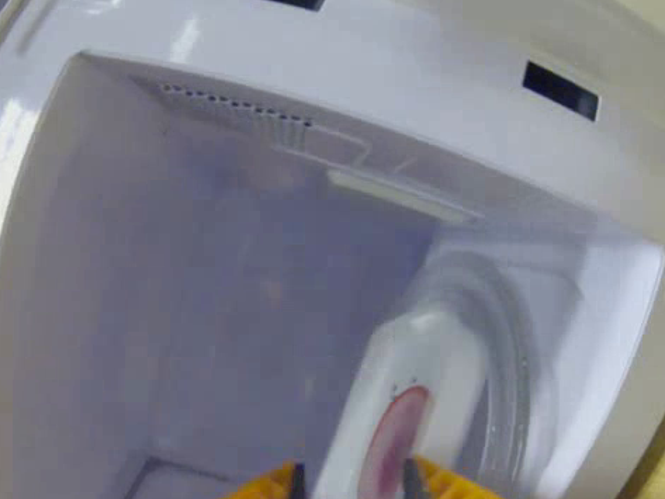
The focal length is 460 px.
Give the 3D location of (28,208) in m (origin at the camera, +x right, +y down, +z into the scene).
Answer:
(-0.078, -0.014, 0.096)

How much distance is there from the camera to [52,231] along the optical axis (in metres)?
0.11

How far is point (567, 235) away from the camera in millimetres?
143

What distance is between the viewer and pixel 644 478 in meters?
0.12

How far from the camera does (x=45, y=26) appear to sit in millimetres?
83

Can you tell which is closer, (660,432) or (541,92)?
(541,92)

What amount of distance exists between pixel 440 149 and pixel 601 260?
0.08 metres

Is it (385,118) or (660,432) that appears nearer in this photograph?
(385,118)

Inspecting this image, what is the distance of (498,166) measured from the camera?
0.10 m

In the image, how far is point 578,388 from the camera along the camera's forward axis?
0.13m

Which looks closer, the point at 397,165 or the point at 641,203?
the point at 641,203

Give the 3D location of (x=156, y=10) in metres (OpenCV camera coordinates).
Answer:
(-0.041, -0.066, 0.087)

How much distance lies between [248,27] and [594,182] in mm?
95

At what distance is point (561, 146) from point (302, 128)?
0.225 feet

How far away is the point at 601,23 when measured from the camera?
0.07 meters

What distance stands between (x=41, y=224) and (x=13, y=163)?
2.5 cm

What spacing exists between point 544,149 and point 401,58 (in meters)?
0.04

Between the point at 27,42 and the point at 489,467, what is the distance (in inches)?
8.54

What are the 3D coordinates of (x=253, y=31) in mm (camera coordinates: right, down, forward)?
(-18, -57, 90)

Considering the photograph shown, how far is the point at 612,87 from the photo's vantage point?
3.53 inches

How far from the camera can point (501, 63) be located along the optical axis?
0.10m
